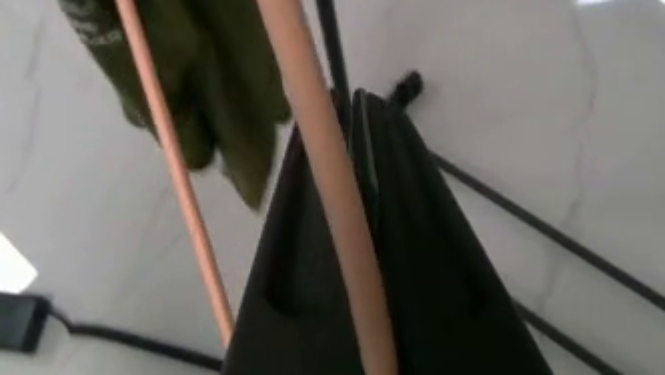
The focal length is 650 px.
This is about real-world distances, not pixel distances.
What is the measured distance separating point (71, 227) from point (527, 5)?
103.3 cm

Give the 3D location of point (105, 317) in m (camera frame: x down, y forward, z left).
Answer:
(0.233, 1.162, 0.411)

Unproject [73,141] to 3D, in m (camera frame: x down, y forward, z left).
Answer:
(-0.098, 1.326, 0.547)

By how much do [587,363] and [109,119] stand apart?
1.010m

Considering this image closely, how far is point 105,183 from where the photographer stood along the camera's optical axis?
1276 mm

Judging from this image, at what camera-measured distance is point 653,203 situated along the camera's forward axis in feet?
3.780

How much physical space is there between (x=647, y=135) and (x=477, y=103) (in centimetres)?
30.8

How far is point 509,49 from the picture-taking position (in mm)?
1310

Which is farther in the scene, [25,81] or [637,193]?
[25,81]

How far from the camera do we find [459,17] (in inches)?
53.38

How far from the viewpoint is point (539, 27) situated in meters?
1.324

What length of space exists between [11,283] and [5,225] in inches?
4.90

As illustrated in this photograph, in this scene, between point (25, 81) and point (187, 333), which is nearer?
point (187, 333)

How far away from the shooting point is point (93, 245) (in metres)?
1.224

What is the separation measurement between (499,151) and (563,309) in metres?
0.303

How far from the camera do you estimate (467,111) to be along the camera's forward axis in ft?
4.146

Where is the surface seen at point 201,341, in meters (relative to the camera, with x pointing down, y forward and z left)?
(0.265, 1.134, 0.229)

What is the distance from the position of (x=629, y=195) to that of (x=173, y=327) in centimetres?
83.4

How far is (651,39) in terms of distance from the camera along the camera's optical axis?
1.282 meters

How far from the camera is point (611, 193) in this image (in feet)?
3.828

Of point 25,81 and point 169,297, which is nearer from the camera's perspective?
point 169,297
